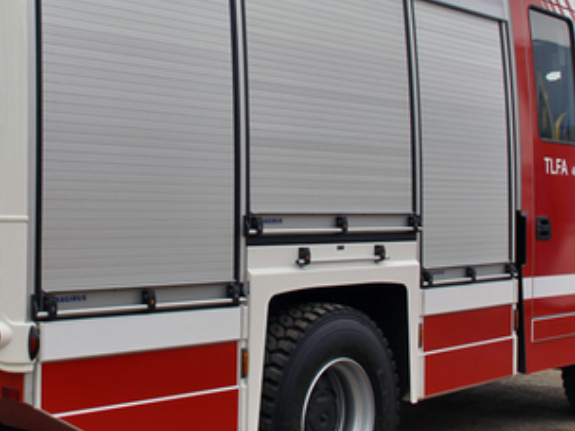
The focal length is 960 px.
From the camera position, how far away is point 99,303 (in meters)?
3.63

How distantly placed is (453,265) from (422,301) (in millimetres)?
386

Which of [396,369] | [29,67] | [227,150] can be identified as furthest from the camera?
[396,369]

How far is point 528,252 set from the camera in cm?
620

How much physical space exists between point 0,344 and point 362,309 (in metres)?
2.42

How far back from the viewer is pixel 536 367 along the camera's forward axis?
628cm

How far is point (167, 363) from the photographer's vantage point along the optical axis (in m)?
3.88

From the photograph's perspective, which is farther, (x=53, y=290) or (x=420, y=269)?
(x=420, y=269)

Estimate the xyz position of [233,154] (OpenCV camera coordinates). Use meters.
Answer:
(-0.24, -0.27, 4.19)

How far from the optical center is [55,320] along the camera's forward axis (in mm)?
3459

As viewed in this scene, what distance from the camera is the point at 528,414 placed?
7.64 metres

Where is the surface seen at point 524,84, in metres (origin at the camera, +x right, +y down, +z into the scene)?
(1.50, -0.84, 6.30)

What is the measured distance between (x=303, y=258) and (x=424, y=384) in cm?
126

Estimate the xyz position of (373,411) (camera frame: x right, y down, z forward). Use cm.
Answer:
(43, 98, 497)

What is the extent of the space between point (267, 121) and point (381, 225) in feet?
3.25

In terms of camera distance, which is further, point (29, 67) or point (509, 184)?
point (509, 184)

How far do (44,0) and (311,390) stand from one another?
221 centimetres

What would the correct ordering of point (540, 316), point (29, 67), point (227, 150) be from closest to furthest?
point (29, 67), point (227, 150), point (540, 316)

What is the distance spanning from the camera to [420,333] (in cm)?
526

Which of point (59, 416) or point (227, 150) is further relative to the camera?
point (227, 150)

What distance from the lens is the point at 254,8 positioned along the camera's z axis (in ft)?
14.3

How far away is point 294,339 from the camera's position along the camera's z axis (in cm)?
446

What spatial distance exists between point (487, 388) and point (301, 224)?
4807mm
